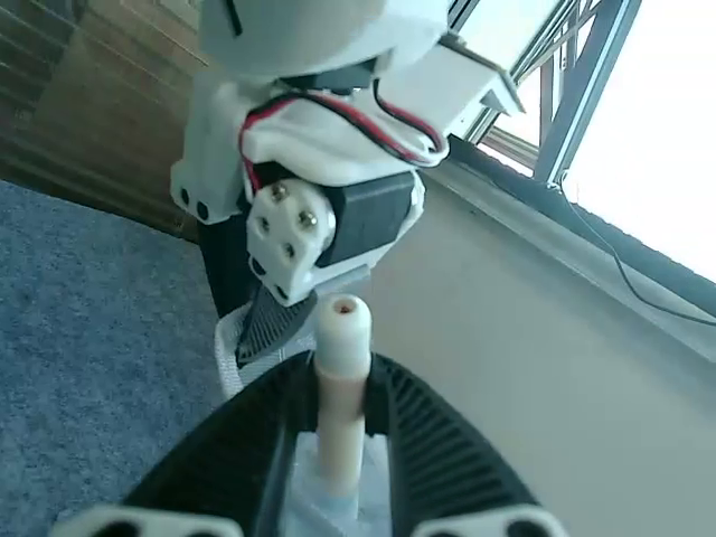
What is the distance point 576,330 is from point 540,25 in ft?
1.95

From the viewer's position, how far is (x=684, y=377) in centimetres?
41.9

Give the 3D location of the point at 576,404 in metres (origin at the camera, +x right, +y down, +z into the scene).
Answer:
(0.192, 0.127, 0.473)

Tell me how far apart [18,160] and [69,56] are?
0.13 meters

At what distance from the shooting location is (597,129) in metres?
0.90

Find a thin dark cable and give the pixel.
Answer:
(627, 281)

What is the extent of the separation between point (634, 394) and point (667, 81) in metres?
0.61

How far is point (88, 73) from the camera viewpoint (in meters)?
0.58

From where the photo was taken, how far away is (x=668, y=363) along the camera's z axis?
42.9cm

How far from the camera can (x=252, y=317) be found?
0.19 m

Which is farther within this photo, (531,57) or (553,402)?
(531,57)

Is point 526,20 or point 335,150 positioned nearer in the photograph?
point 335,150

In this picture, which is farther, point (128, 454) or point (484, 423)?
point (484, 423)

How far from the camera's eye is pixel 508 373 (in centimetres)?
52.6

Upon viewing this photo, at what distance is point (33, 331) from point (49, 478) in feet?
0.42

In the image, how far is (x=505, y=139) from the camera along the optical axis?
1236 millimetres

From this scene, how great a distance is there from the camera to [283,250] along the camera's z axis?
0.15 m

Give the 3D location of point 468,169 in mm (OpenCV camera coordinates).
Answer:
(113, -116, 588)

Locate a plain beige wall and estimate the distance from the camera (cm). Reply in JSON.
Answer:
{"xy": [536, 337], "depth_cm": 51.4}
